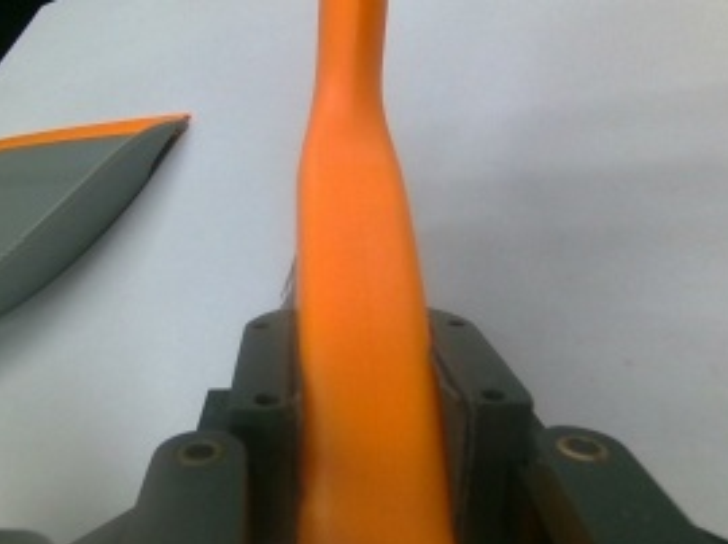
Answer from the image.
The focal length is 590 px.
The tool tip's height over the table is 0.043 m.
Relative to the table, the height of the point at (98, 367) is 0.000 m.
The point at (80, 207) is 0.017 m above the table.
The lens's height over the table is 0.134 m.
